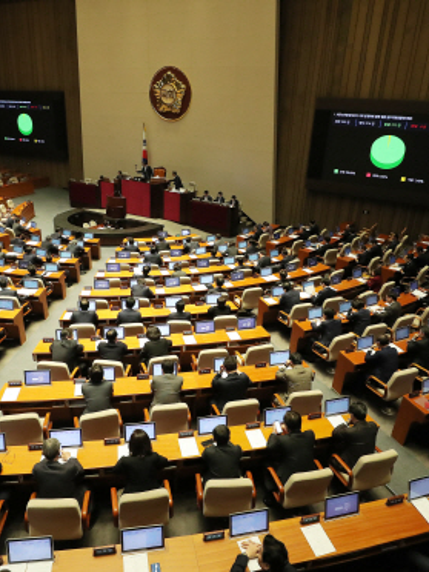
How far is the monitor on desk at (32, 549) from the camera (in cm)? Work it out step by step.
Edges: (7, 551), (53, 547)
Actual size ≈ 36.9 cm
Apparent size = √((53 - 7)² + (551 - 547)²) = 46 px
Focal length ≈ 450 px
Depth = focal length × actual size / apparent size = 450 × 36.9 / 46 = 361.0 cm
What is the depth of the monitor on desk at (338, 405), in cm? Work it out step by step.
Edges: (324, 407), (349, 404)
Actual size ≈ 31.3 cm
Apparent size = √((349 - 324)² + (407 - 404)²) = 25 px
Depth = focal length × actual size / apparent size = 450 × 31.3 / 25 = 563.4 cm
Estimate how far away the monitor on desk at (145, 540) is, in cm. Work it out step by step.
Edges: (121, 541), (164, 536)
Actual size ≈ 35.7 cm
Apparent size = √((164 - 121)² + (541 - 536)²) = 43 px
Depth = focal length × actual size / apparent size = 450 × 35.7 / 43 = 373.6 cm
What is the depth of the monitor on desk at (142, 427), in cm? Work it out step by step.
Edges: (124, 432), (155, 430)
Actual size ≈ 34.5 cm
Apparent size = √((155 - 124)² + (432 - 430)²) = 31 px
Depth = focal length × actual size / apparent size = 450 × 34.5 / 31 = 500.8 cm
